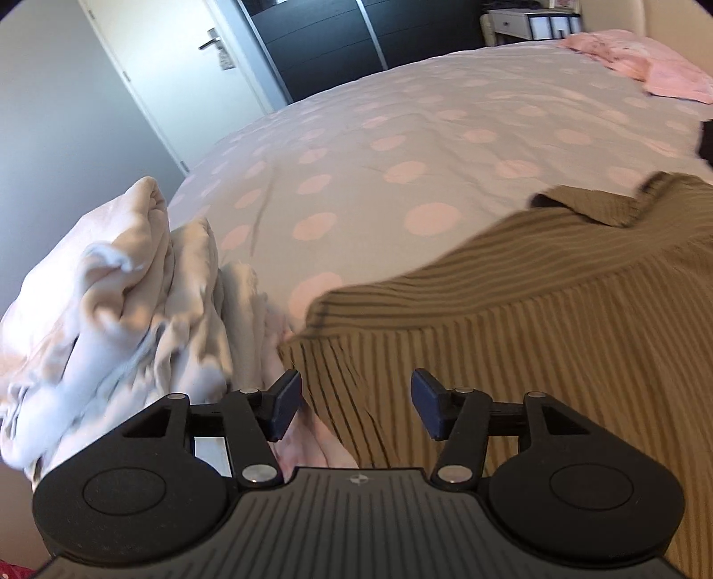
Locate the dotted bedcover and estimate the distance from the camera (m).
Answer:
(401,133), 0.637 m

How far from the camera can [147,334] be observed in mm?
154

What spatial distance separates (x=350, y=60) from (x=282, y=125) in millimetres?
1278

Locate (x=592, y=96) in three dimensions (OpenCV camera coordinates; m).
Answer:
(0.558, -0.478, 0.539)

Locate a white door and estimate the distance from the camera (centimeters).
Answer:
[178,67], 159.6 centimeters

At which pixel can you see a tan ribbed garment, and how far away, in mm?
[556, 311], 262 mm

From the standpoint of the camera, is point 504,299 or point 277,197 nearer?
point 504,299

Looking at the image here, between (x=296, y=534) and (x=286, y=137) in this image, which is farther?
(x=286, y=137)

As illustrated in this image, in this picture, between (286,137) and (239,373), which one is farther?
(286,137)

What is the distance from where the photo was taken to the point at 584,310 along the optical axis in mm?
251

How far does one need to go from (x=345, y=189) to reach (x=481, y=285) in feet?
1.071

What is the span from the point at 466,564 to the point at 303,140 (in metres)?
0.894

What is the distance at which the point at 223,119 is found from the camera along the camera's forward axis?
195.7cm

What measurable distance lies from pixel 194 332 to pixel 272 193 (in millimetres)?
520

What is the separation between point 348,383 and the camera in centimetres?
28.0

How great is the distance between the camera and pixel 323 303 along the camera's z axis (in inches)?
12.75

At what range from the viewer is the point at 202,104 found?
1842 mm

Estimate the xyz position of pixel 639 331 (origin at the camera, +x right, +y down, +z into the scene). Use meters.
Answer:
(0.249, 0.032, 0.216)

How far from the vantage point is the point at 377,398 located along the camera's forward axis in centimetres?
26.3

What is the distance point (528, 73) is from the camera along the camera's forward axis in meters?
0.714
